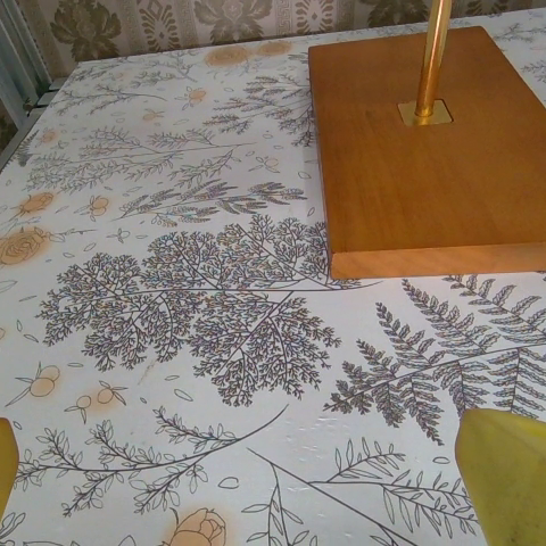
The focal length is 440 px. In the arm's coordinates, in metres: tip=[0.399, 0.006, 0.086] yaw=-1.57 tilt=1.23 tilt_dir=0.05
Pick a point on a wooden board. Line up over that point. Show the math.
Wooden board: pixel (433, 149)
Going straight down, the gripper lands at: (265, 526)
Offset right in the image ≈ 0.101 m
Offset up in the image ≈ 0.163 m
Image right, in the arm's axes = (cos(yaw), sin(yaw)) = (cos(-1.57), sin(-1.57)) = (0.001, -1.000)
Image up, in the arm's axes = (-sin(yaw), cos(yaw)) = (1.000, 0.001)
Move = offset right × image right + offset up × image up = 0.101 × (0.001, -1.000) + 0.163 × (1.000, 0.001) = (0.163, -0.101) m
Target = tip + move = (0.399, 0.006) + (0.163, -0.101) = (0.562, -0.095) m
Distance to move = √(0.163² + (-0.101)²) = 0.192 m
Lined up before moving (within 0.02 m)? 0.192 ≥ 0.02, so no
